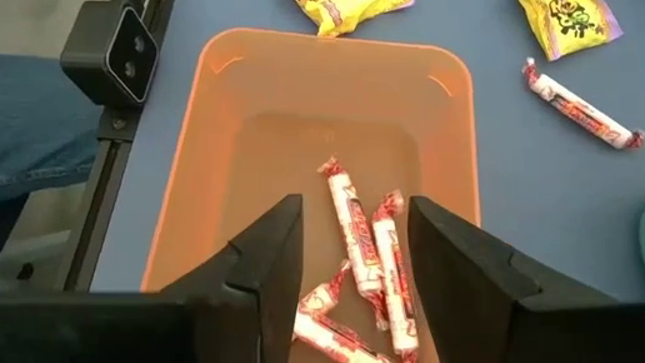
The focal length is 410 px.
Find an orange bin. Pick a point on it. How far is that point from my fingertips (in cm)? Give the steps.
Where the fingertips would meet: at (362, 208), depth ≈ 10.9 cm
Orange bin: at (243, 138), depth ≈ 24.0 cm
Ahead = object depth - fingertip depth = 24.0 - 10.9 = 13.1 cm
Right of the fingertips ≈ -5.8 cm
Down from the fingertips ≈ -1.9 cm
Distance = √(ahead² + right² + down²) = √(13.1² + (-5.8)² + (-1.9)²) = 14.5 cm
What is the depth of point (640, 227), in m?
0.219
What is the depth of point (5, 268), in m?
0.881
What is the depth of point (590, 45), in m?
0.276
